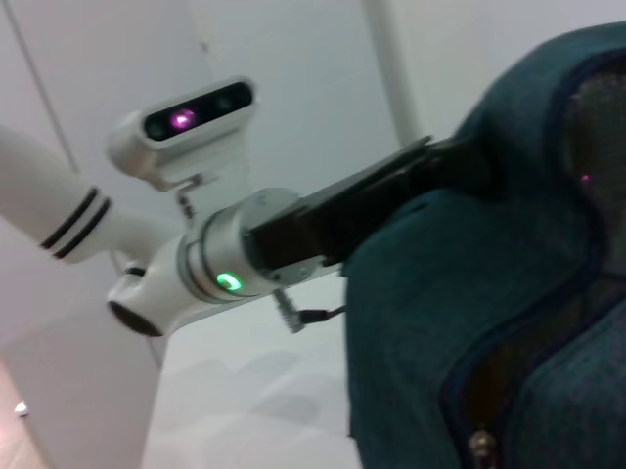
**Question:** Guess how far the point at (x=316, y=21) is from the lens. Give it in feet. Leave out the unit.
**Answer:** 4.0

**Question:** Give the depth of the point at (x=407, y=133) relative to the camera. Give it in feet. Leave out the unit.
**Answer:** 4.3

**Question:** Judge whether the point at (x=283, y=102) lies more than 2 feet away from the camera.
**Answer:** yes

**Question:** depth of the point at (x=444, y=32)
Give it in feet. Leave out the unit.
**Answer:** 3.3

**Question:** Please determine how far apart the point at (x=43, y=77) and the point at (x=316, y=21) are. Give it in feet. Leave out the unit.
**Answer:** 1.9

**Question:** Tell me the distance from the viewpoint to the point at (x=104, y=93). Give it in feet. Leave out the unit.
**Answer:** 4.1

